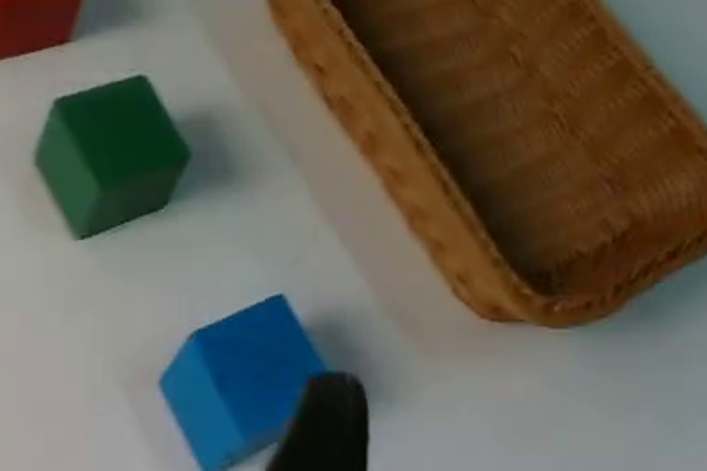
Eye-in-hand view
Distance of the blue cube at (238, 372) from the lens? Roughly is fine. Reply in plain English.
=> Around 45 centimetres.
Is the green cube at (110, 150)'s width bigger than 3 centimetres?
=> Yep.
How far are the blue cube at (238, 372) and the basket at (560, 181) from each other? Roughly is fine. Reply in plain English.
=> Somewhere around 27 centimetres.
